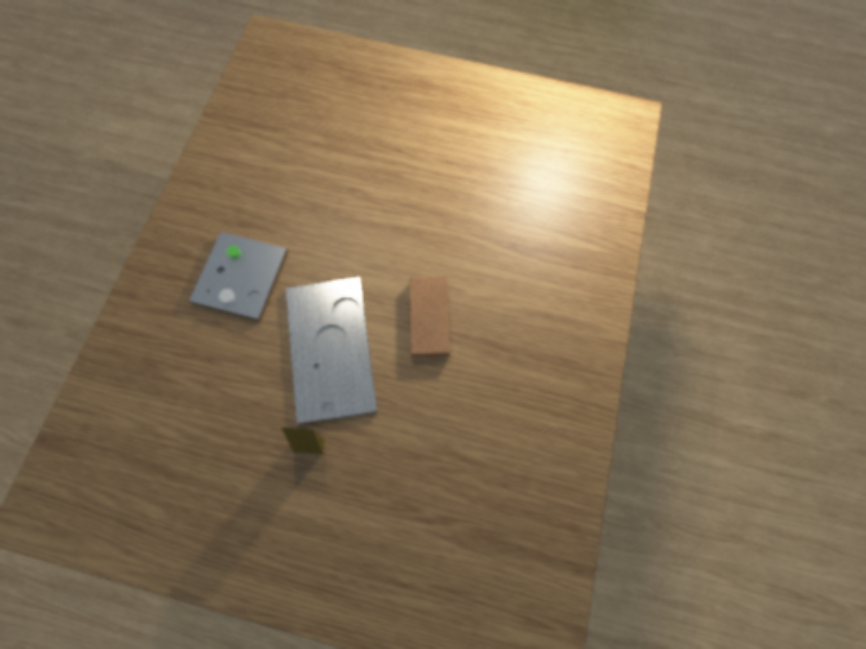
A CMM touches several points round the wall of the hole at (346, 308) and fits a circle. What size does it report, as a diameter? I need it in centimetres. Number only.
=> 4.3
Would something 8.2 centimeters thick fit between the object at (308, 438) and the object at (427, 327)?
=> yes
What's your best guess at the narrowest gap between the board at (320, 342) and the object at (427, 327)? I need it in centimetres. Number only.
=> 6.2
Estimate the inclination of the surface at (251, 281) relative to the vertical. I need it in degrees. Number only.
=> 90
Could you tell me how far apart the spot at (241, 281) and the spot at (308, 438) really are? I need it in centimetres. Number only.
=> 28.6
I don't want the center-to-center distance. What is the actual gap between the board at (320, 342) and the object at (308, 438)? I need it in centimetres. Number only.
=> 1.9
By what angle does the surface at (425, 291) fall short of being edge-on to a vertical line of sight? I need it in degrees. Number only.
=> 90
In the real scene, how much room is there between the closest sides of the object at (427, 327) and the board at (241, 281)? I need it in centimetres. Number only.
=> 20.5
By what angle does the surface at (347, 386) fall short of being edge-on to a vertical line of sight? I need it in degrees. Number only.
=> 90
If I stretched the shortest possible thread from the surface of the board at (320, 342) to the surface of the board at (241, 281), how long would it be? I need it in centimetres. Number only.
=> 2.2
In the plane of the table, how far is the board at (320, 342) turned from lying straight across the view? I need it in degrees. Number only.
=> 81
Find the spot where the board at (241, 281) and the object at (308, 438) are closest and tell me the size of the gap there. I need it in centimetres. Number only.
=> 19.1
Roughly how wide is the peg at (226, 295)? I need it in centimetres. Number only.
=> 2.2
